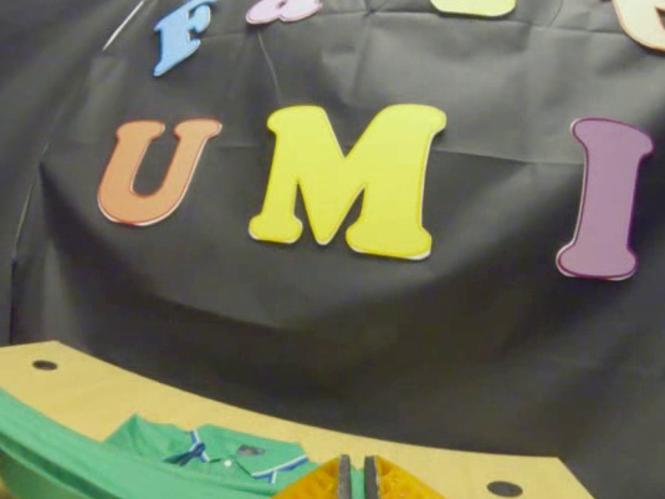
1. How far away does the shirt at (208, 443) sit from the point where this was shot?
[A] 79.4 cm
[B] 47.2 cm
[C] 28.1 cm
B
2. What is the distance between the camera and the surface at (502, 255)?
[A] 30.0 cm
[B] 115.7 cm
[C] 58.9 cm
[D] 227.0 cm
C
3. Depth estimate for the surface at (605, 283), please.
[A] 87.6 cm
[B] 52.0 cm
B
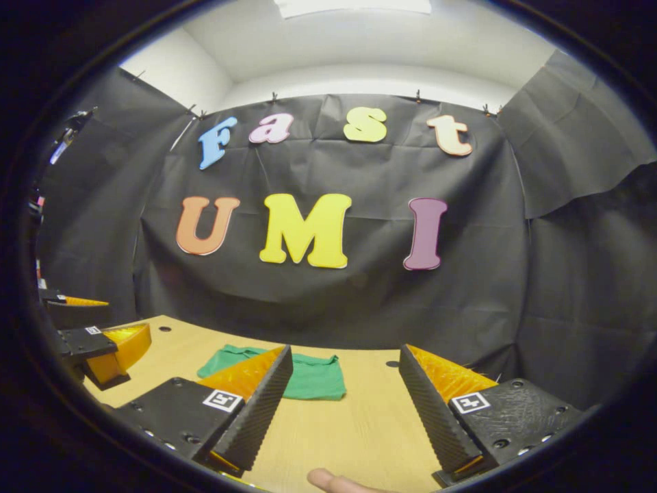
4. How far away does the surface at (478, 109) sit from the point where this was shot?
[A] 135.4 cm
[B] 74.7 cm
[C] 41.2 cm
B
5. What is the distance between the camera and the shirt at (309, 376)?
[A] 50.9 cm
[B] 33.0 cm
A
6. Depth estimate for the surface at (184, 213), please.
[A] 315.2 cm
[B] 163.8 cm
[C] 85.1 cm
C
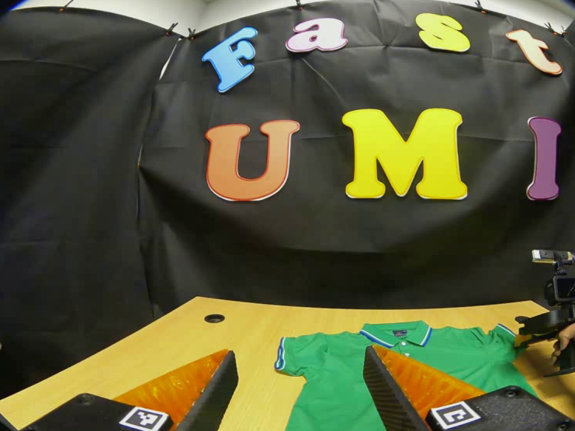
7. How far away does the green polo shirt at (346, 414) sit from the point where this was shot?
[A] 5.7 cm
[B] 14.7 cm
[C] 23.6 cm
[D] 9.1 cm
C
8. What is the distance between the camera and the wooden table at (246, 330)?
[A] 88.2 cm
[B] 51.3 cm
[C] 29.8 cm
[D] 151.5 cm
B
9. Depth estimate for the surface at (251, 226), please.
[A] 101.4 cm
[B] 71.3 cm
[C] 144.1 cm
B
